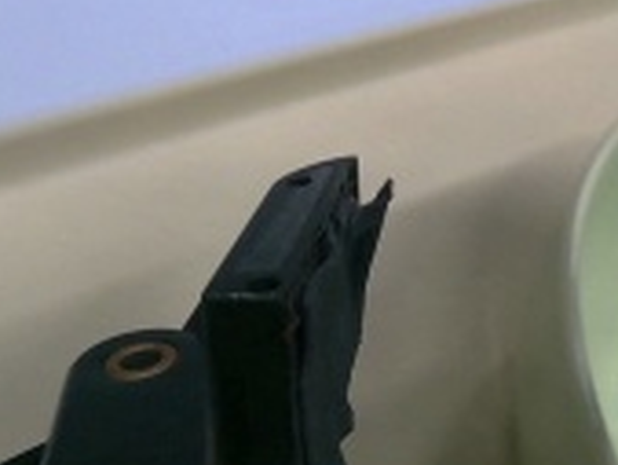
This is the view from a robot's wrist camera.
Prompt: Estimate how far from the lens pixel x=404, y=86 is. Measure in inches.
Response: It's 8.4 in away.

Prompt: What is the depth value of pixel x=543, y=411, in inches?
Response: Maybe 5.9 in.

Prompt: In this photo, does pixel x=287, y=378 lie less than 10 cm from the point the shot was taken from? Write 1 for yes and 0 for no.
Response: 1

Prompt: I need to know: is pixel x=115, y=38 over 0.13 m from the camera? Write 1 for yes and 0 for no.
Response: 1

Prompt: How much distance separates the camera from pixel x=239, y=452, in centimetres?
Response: About 8.3 cm from the camera.

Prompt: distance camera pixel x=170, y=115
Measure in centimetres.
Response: Roughly 18.7 cm from the viewpoint.

